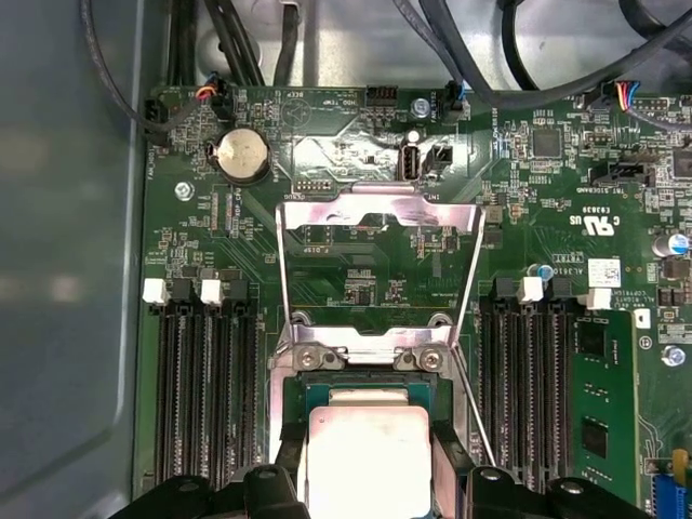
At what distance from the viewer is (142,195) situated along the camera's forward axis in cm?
17.0

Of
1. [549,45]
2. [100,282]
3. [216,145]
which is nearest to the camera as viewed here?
[100,282]

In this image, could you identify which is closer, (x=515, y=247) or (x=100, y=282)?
(x=100, y=282)

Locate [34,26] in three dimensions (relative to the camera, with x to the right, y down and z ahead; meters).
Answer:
(-0.082, -0.063, 0.113)

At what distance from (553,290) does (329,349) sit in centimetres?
8.4

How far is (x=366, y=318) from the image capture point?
168 mm

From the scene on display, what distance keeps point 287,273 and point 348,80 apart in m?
0.091

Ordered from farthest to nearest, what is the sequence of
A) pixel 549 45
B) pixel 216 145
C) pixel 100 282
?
pixel 549 45 → pixel 216 145 → pixel 100 282

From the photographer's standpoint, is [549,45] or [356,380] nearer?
[356,380]

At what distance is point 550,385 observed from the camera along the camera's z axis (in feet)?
0.533

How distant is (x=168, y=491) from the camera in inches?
3.86

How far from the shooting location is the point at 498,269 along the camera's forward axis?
170 millimetres

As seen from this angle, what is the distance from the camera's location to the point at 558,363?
0.162m

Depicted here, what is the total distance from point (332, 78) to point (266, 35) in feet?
0.124

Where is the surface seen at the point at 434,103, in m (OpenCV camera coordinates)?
(0.037, -0.066, 0.175)

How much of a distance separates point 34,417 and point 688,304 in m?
0.230

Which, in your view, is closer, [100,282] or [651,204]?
[100,282]

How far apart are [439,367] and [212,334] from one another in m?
0.087

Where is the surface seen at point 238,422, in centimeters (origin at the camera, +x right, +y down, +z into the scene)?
(-4.0, 6.0, 16.3)

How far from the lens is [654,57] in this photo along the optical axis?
189mm

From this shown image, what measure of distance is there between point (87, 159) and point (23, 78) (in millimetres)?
31

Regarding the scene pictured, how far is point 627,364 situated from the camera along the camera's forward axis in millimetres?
138

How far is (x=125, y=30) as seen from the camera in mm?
158
